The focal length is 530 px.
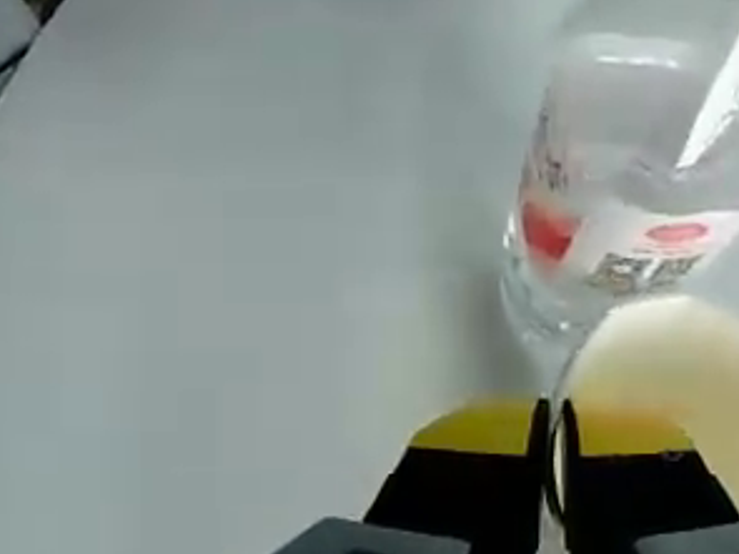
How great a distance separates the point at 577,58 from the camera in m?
0.092

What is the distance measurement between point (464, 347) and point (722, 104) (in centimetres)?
13.5

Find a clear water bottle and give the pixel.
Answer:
(675,154)

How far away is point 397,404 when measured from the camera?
18.5cm

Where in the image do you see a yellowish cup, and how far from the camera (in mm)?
[700,417], 97 mm

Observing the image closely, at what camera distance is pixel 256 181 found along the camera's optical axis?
231mm

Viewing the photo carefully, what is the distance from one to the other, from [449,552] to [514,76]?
0.239m

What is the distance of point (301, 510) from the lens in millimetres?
172

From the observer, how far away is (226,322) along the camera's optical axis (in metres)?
0.204

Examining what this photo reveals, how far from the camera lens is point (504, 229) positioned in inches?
8.30

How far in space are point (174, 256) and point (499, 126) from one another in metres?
0.160

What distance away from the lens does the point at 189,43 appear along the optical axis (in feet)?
0.909

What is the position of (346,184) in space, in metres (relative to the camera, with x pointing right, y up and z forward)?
(-0.010, 0.039, 0.227)

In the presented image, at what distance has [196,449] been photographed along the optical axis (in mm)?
183

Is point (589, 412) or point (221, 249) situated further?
point (221, 249)

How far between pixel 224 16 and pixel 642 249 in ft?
0.922

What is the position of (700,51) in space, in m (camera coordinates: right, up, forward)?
(0.052, 0.036, 0.067)

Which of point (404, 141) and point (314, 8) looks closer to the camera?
point (404, 141)

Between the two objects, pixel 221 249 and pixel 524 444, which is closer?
pixel 524 444
